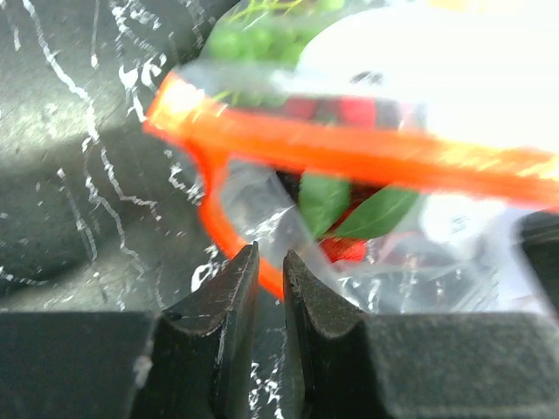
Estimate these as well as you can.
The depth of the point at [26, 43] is 6.4 in.
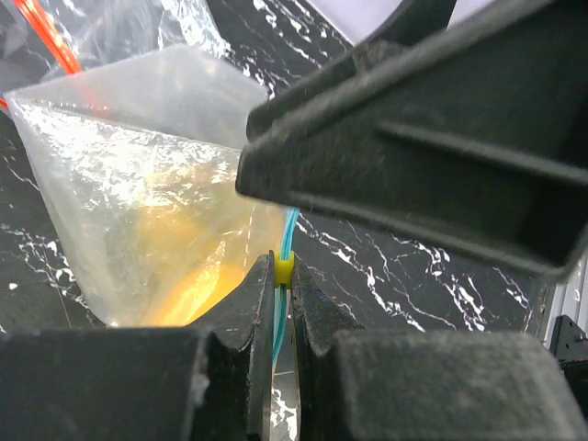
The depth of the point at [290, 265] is 5.4 in.
